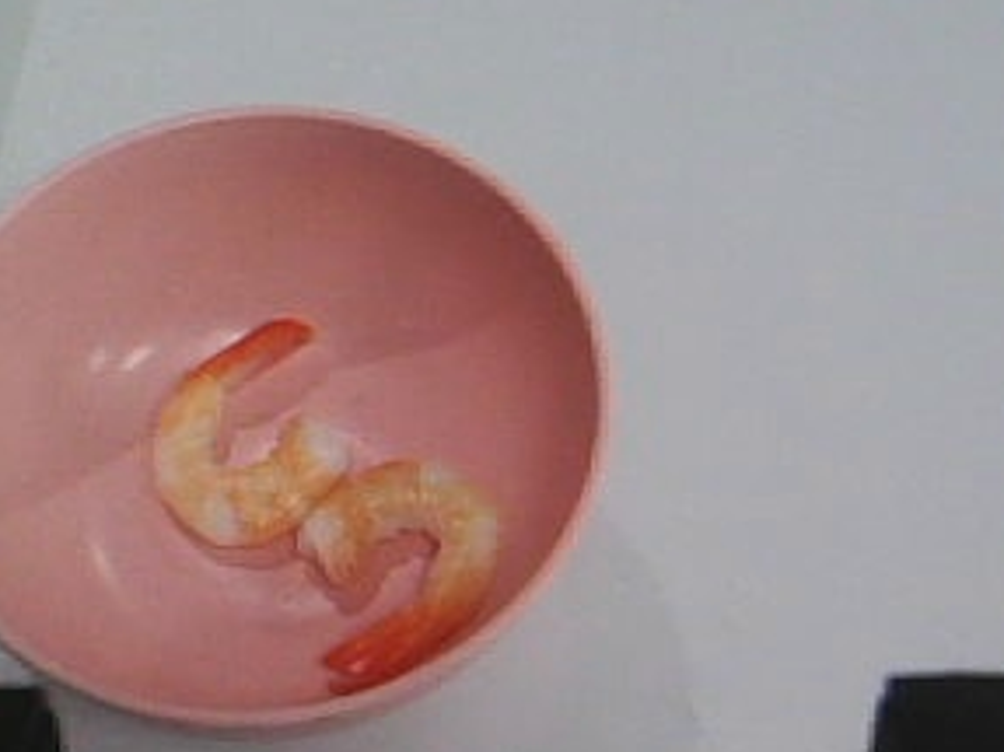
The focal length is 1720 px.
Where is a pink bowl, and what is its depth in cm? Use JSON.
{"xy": [187, 232], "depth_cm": 37.3}
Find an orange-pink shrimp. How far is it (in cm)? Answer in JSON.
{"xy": [257, 501], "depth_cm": 36.9}
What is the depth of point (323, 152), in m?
0.366
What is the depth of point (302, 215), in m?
0.376
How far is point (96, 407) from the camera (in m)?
0.373
